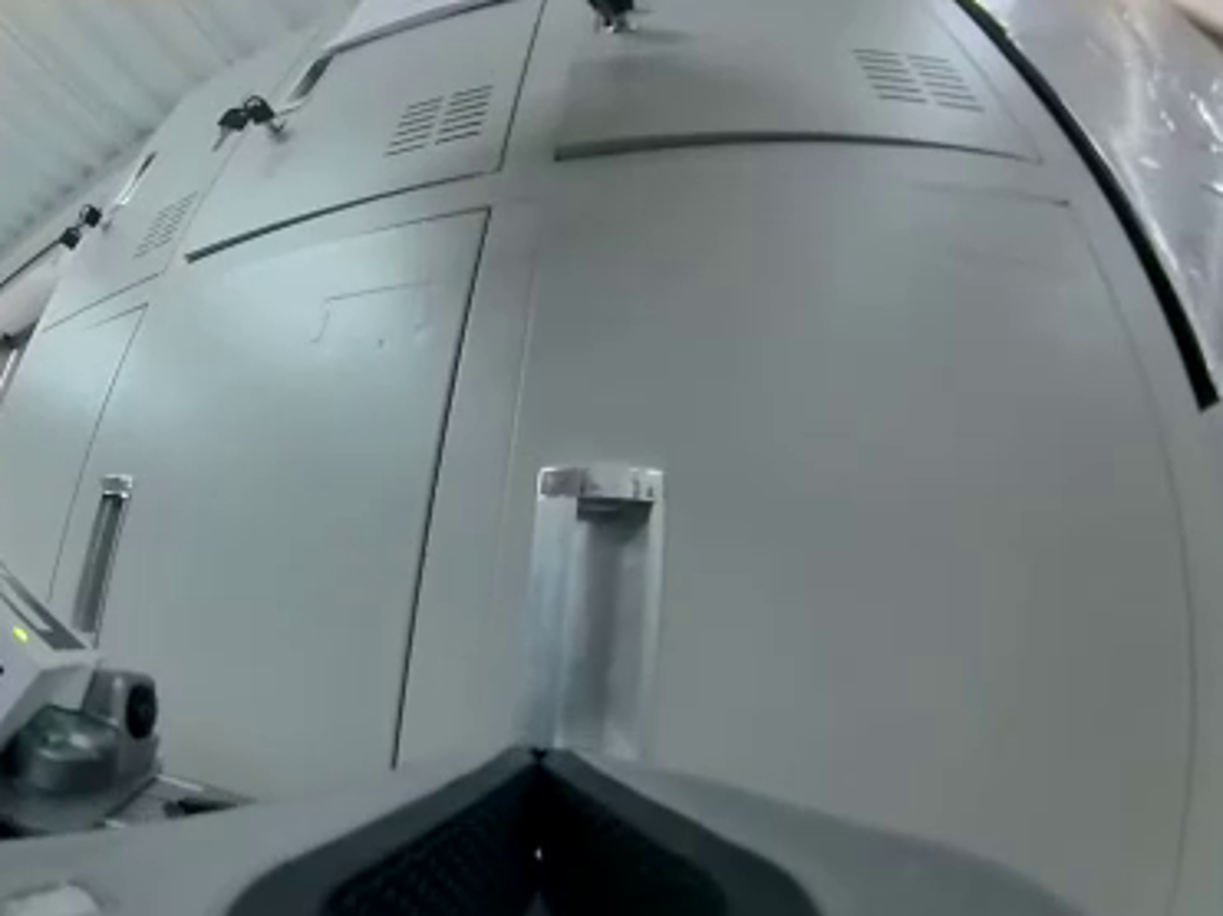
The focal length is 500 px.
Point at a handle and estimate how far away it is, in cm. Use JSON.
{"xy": [595, 578], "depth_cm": 16.1}
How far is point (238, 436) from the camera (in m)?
0.228
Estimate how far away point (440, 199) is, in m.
0.243
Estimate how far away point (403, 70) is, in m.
0.317
